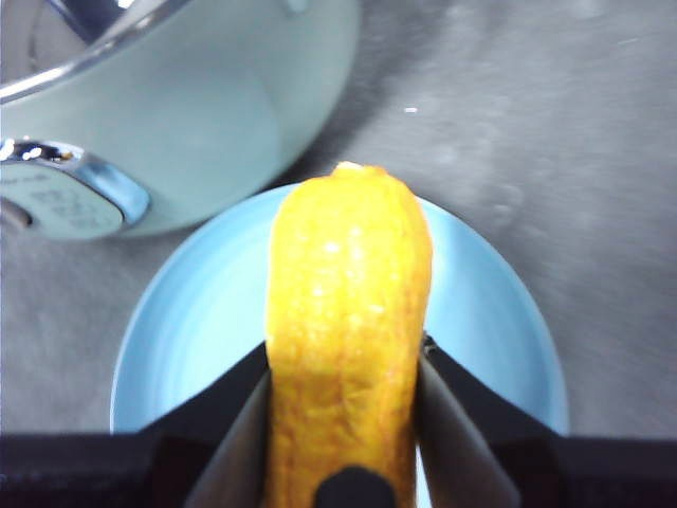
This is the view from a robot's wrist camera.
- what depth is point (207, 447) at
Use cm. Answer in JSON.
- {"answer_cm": 7.5}
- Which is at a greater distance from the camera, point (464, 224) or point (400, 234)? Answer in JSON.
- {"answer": "point (464, 224)"}
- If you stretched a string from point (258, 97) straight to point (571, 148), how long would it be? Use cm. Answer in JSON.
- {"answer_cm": 16.7}
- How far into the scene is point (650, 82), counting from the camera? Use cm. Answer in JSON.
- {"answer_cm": 26.2}
